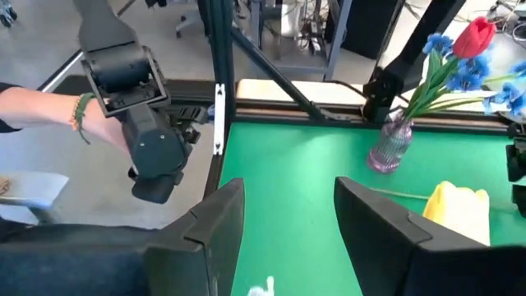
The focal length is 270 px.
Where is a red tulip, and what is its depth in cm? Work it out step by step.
Location: (472, 43)
Edges: (463, 30), (485, 48)
Span in pixels = sqrt((485 - 463)^2 + (48 - 30)^2) = 28 px
Real span ≈ 3.2 cm
Depth = focal length * real span / span in pixels = 270 * 3.2 / 28 = 30.9 cm
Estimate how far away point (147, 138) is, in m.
0.26
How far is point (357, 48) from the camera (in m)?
2.60
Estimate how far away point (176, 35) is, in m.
2.76
